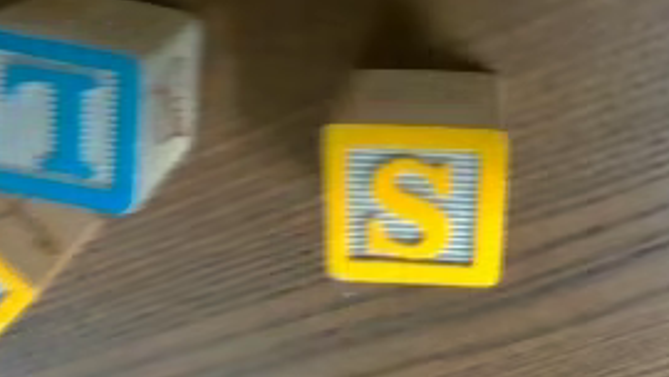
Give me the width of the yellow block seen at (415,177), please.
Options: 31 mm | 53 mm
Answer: 31 mm
